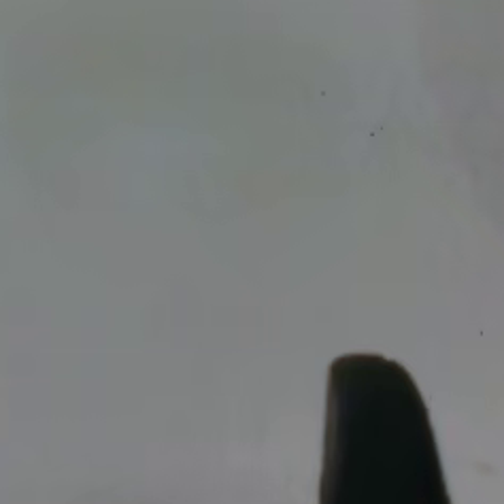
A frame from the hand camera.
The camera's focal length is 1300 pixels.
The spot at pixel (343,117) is 0.0 centimetres above the table.
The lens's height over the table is 40.1 centimetres.
